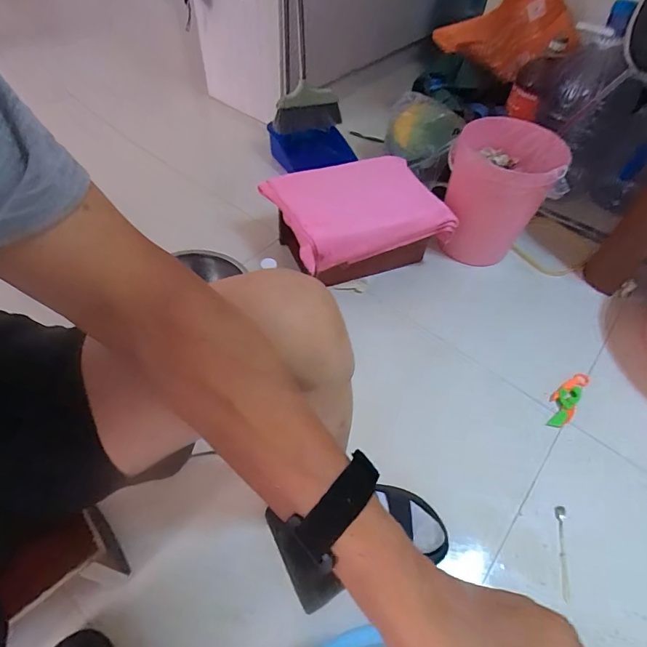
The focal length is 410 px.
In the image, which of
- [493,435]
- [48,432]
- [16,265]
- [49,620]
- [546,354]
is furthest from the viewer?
[546,354]

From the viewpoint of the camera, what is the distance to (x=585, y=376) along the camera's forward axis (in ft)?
3.00

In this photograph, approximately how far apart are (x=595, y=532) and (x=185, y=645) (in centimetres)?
69.9

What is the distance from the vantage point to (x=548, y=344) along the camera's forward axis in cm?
97.9

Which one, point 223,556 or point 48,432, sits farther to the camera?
point 223,556

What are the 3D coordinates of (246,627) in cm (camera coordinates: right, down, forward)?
(-11.3, 44.7, 60.4)

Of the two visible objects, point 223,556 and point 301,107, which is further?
point 301,107

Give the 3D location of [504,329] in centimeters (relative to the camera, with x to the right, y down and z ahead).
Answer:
(45.0, 1.5, 102.3)

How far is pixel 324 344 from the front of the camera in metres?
0.36

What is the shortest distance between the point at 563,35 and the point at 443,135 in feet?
1.31

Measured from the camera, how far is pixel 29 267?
0.24m

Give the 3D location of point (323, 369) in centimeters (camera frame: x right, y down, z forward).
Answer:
(0.0, 4.1, 36.1)

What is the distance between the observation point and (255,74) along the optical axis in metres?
1.28

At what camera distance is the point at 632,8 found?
0.92 metres

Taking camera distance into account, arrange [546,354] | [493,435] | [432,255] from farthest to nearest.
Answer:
[432,255]
[546,354]
[493,435]

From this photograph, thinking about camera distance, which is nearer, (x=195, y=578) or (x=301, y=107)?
(x=195, y=578)

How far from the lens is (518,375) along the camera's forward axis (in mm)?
936

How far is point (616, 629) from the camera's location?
637 mm

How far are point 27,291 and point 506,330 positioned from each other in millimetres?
1001

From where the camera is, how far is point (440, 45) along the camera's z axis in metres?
1.28

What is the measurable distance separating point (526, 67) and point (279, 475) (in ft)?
4.73

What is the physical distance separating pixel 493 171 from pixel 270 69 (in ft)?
2.46

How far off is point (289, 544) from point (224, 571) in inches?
19.35
